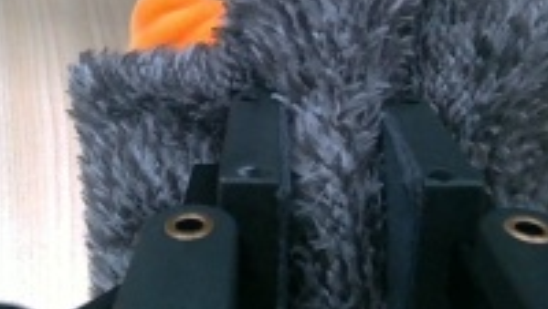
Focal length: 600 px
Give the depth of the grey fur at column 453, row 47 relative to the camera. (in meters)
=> About 0.090 meters from the camera.
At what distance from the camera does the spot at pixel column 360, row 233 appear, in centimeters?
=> I'd say 8.6 centimeters.
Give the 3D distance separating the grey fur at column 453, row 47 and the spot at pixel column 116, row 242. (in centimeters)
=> 6.0 centimeters
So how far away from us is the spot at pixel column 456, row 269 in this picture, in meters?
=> The camera is 0.075 meters from the spot at pixel column 456, row 269.
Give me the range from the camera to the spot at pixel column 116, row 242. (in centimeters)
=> Looks like 9.5 centimeters.
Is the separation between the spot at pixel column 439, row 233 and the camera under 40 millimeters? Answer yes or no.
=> no
